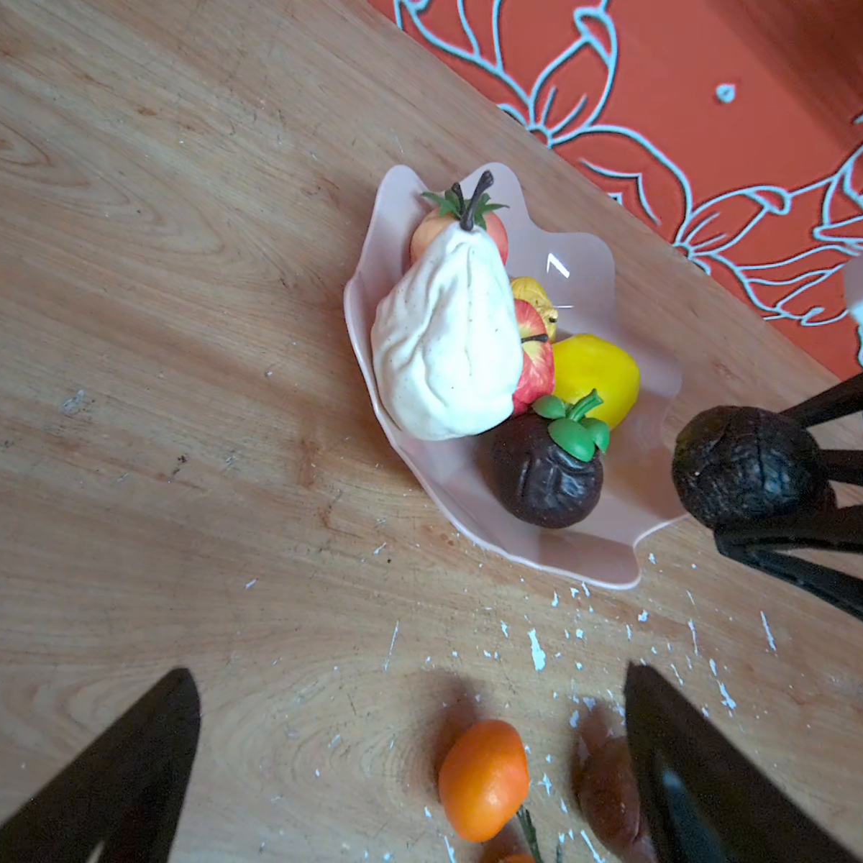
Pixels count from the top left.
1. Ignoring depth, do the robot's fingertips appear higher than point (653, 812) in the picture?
Yes.
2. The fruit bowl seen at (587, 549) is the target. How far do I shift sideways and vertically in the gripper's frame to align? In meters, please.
right 0.096; down 0.086
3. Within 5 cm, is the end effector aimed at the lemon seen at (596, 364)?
No.
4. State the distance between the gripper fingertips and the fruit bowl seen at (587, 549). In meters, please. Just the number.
0.187
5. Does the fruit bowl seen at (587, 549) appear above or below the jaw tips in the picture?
Above.
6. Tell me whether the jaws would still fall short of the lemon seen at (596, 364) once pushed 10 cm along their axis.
Yes.
